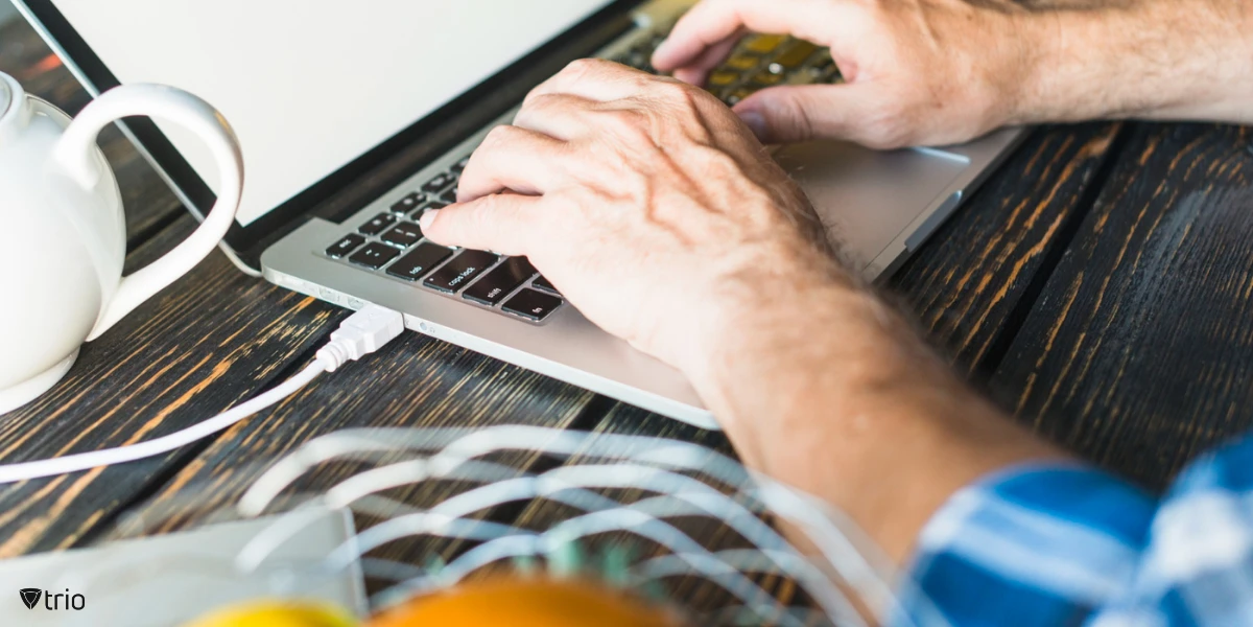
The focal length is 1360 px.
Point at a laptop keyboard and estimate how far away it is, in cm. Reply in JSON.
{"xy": [519, 276], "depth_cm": 61.9}
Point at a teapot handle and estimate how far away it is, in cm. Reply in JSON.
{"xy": [90, 175], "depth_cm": 54.4}
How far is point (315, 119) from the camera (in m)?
0.715
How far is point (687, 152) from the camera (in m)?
0.607
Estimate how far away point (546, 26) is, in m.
0.845
